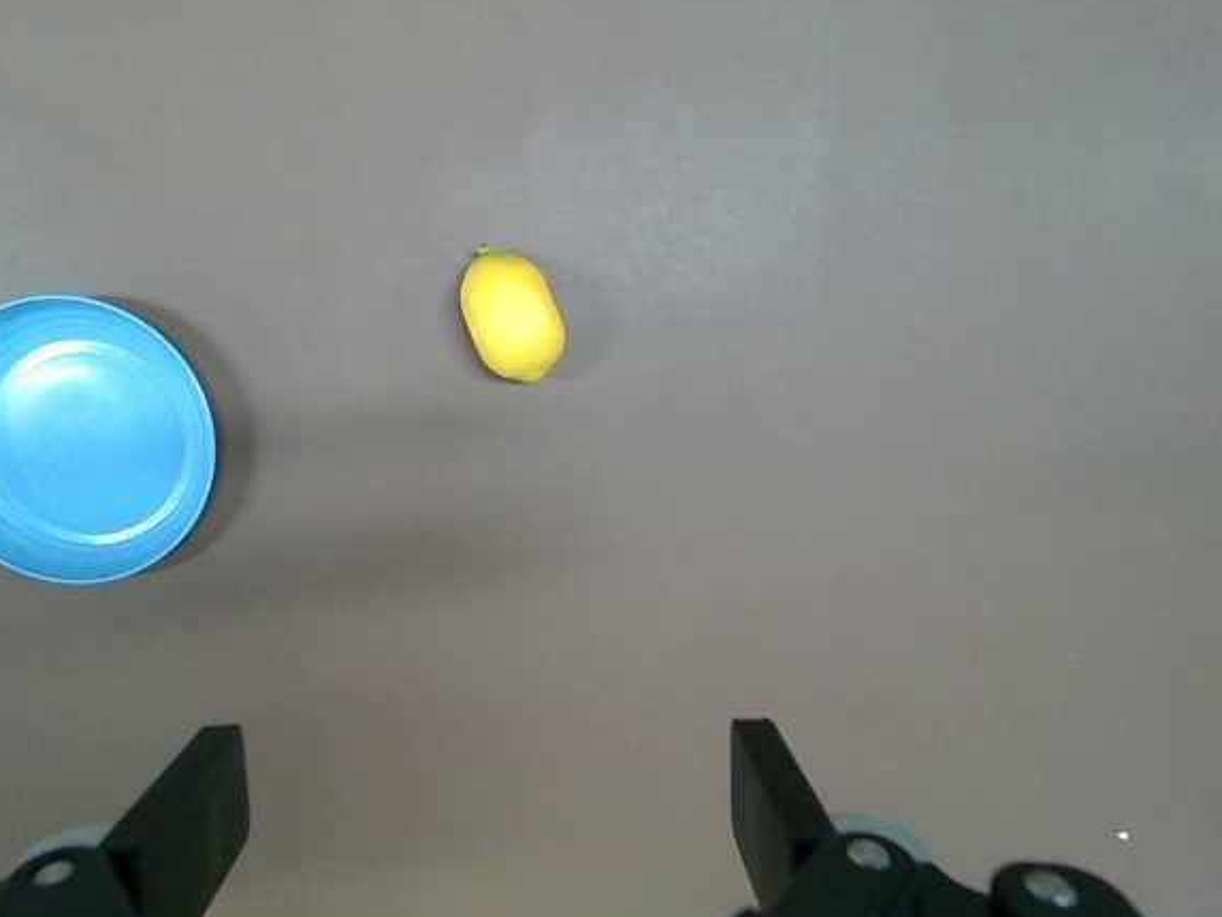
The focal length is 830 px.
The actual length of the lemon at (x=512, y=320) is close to 9.4 cm.
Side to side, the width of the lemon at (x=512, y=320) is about 5.6 cm.
